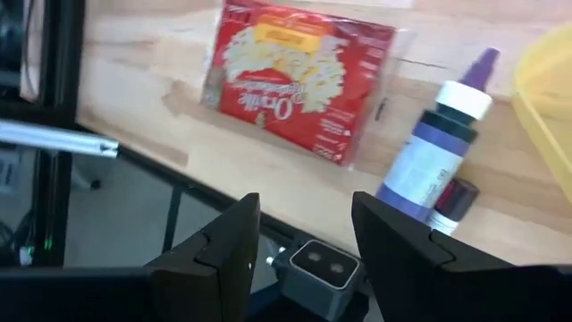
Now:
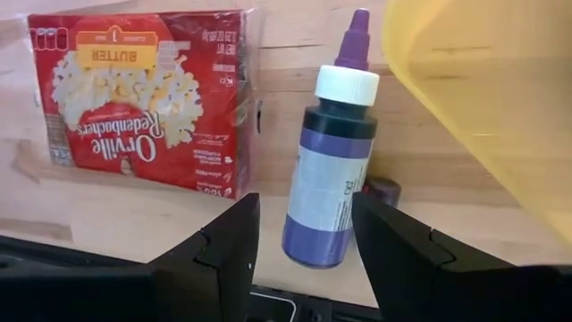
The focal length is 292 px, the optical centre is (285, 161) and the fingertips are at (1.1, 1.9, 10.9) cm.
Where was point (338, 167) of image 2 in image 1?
[439, 157]
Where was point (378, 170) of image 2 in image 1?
[463, 174]
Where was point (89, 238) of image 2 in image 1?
[200, 168]
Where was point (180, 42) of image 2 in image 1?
[340, 39]
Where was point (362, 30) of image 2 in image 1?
[487, 63]
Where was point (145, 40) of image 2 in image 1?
[313, 31]
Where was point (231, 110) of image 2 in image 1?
[363, 97]
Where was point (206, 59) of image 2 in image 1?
[357, 56]
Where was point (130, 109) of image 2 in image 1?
[283, 77]
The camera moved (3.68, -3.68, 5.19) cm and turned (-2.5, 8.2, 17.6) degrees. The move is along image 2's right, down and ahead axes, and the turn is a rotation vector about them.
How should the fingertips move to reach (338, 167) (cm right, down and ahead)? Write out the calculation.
Same point in image 1: (439, 157)
Lens distortion: small
Corrected for the turn = (439, 157) rotated by (2.5, -8.2, -17.6) degrees = (381, 107)
Disparity in y = 107 - 167 = -60 px
Pixels from centre = 107 - 161 = -54 px
Depth = (focal length · move down - pixels from centre · move ahead) / disparity = (292 · (-3.68) - (-54) · 5.19) / (-60) = (-1074.56 - (-280.26)) / (-60) = -794.3 / (-60) = 13.2 cm
Right of the camera = (x - centre x) · depth / focal length = (338 - 285) · 13.2 / 292 = 2.4 cm
Down from the camera = (y - centre y) · depth / focal length = (167 - 161) · 13.2 / 292 = 0.3 cm
Offset = (right, down, depth) - fingertips = (2.4, 0.3, 13.2) - (1.1, 1.9, 10.9) = (1.3, -1.6, 2.3) cm
Between the fingers? no
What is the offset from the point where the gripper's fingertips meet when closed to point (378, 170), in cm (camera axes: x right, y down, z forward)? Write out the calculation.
Same point in image 1: (463, 174)
Lens distortion: small
Corrected for the turn = (463, 174) rotated by (2.5, -8.2, -17.6) degrees = (405, 116)
Disparity in y = 116 - 170 = -54 px
Pixels from centre = 116 - 161 = -45 px
Depth = (focal length · move down - pixels from centre · move ahead) / disparity = (292 · (-3.68) - (-45) · 5.19) / (-54) = (-1074.56 - (-233.55)) / (-54) = -841.01 / (-54) = 15.6 cm
Right of the camera = (x - centre x) · depth / focal length = (378 - 285) · 15.6 / 292 = 5.0 cm
Down from the camera = (y - centre y) · depth / focal length = (170 - 161) · 15.6 / 292 = 0.5 cm
Offset = (right, down, depth) - fingertips = (5.0, 0.5, 15.6) - (1.1, 1.9, 10.9) = (3.9, -1.4, 4.7) cm
Between the fingers? no
